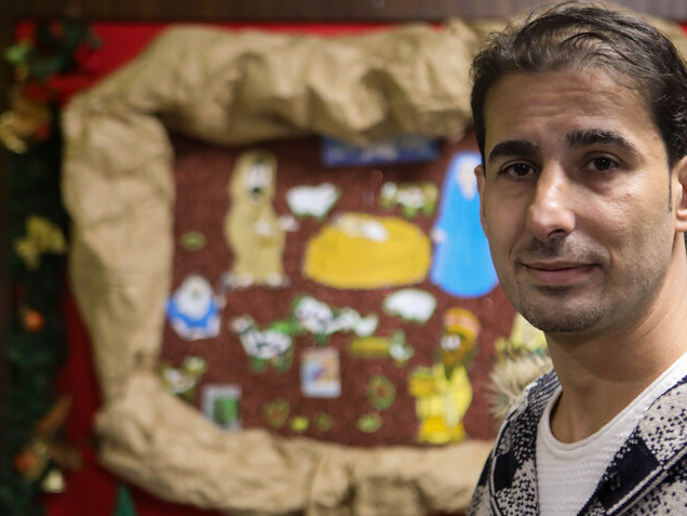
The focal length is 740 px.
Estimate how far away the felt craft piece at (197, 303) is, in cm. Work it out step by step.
Endpoints: (193, 274), (193, 340)
True span ≈ 20.8 cm
Span in the image = 340 - 274 = 66 px
Depth = focal length × true span / span in the image = 740 × 20.8 / 66 = 233.2 cm
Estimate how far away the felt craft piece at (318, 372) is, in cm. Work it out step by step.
Endpoints: (320, 347), (320, 398)
True span ≈ 15.6 cm
Span in the image = 398 - 347 = 51 px
Depth = focal length × true span / span in the image = 740 × 15.6 / 51 = 226.4 cm
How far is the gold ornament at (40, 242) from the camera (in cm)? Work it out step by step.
Endpoints: (15, 252), (60, 227)
True span ≈ 15.8 cm
Span in the image = √((60 - 15)² + (252 - 227)²) = 51 px
Depth = focal length × true span / span in the image = 740 × 15.8 / 51 = 229.3 cm
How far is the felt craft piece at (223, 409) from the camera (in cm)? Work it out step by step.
Endpoints: (222, 384), (222, 427)
True span ≈ 13.5 cm
Span in the image = 427 - 384 = 43 px
Depth = focal length × true span / span in the image = 740 × 13.5 / 43 = 232.3 cm
